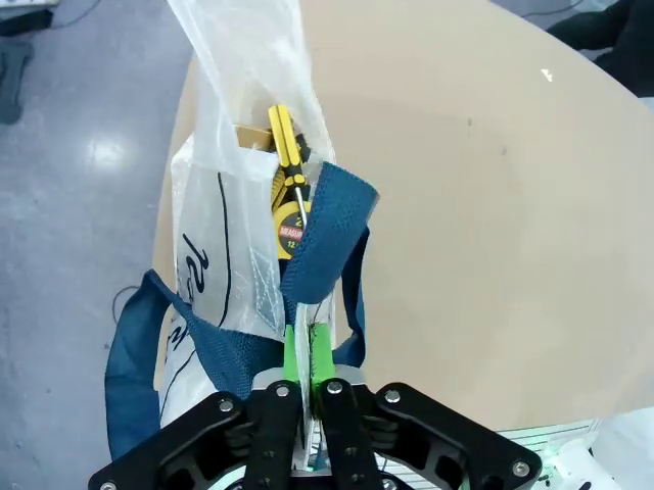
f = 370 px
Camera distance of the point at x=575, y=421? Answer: Approximately 56cm
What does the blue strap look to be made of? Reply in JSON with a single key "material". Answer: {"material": "woven fabric webbing"}
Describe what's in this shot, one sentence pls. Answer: A gripper with green-tipped fingers is at the edge of an open white bag with blue straps, which holds a tape measure and a screwdriver on a tan table.
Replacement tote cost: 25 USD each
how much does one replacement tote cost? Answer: One replacement tote costs 25 USD.
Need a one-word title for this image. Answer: Toolbag
